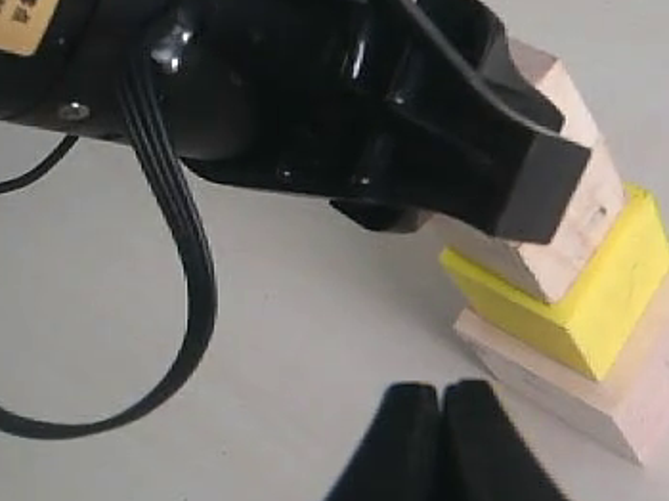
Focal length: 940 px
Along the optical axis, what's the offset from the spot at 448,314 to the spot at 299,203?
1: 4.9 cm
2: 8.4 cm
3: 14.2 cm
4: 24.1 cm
2
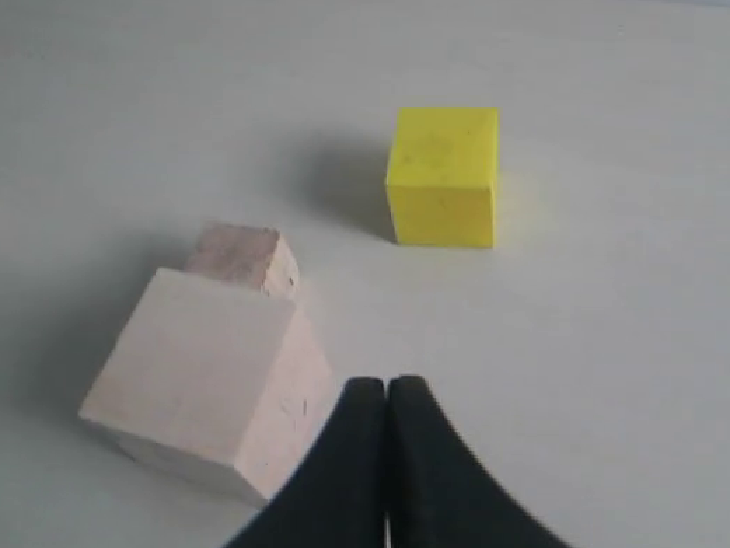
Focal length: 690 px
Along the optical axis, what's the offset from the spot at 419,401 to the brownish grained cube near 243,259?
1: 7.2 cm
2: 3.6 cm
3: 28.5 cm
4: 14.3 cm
3
